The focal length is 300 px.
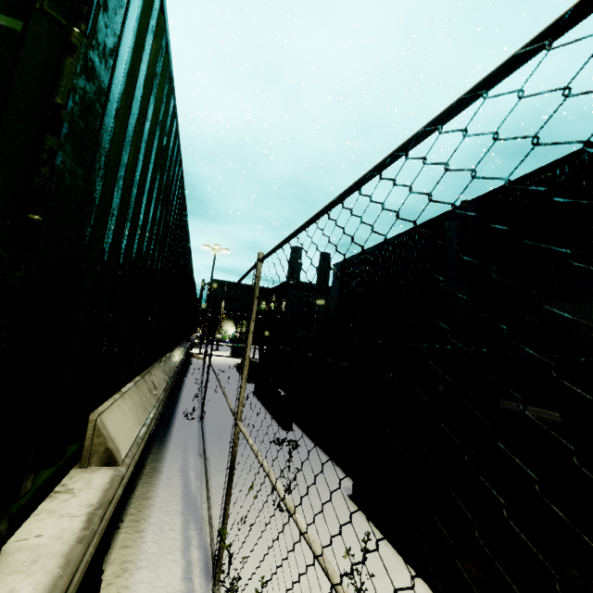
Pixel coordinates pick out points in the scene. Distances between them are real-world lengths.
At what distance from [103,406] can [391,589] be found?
3.33 metres

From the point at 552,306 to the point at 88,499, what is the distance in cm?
796

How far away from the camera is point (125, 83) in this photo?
56.8 inches

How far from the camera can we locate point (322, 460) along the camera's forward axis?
19.6ft

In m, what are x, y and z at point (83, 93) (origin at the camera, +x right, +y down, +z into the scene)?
(-0.64, -0.61, 0.90)

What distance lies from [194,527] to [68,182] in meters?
3.90

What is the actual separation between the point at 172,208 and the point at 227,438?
5.27 m

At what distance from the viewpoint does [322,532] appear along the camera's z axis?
371 cm

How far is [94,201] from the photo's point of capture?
1224 mm

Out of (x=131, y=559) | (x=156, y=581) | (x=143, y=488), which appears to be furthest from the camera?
(x=143, y=488)

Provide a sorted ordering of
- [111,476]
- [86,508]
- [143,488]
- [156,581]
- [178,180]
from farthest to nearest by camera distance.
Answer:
1. [143,488]
2. [178,180]
3. [156,581]
4. [111,476]
5. [86,508]

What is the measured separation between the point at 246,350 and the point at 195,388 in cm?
941

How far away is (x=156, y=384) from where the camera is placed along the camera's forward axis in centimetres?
311

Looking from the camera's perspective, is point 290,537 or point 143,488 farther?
point 143,488

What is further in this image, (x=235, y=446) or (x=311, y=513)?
(x=311, y=513)

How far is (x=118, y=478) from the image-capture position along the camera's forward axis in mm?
1414

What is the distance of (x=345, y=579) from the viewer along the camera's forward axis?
3004 mm

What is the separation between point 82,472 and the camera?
4.69 ft

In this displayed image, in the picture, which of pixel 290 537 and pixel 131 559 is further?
pixel 290 537

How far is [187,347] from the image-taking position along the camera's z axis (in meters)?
10.3

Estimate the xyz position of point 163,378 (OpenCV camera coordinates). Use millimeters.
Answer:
(-1626, 1003, 3625)

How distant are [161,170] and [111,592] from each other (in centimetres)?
344

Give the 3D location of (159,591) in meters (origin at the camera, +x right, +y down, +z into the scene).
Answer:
(-1.13, 2.45, 2.46)
